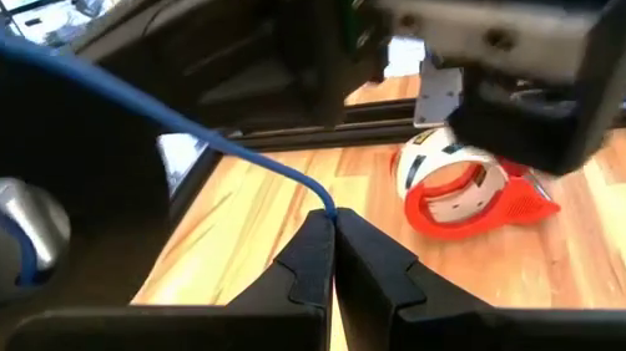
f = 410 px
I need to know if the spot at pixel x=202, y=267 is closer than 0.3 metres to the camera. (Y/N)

N

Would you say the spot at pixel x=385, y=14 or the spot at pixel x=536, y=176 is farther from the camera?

The spot at pixel x=536, y=176

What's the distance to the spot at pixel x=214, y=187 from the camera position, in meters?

About 0.54 metres

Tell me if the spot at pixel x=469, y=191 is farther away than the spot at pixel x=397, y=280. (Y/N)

Y

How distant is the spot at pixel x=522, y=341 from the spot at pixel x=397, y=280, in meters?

About 0.03 metres

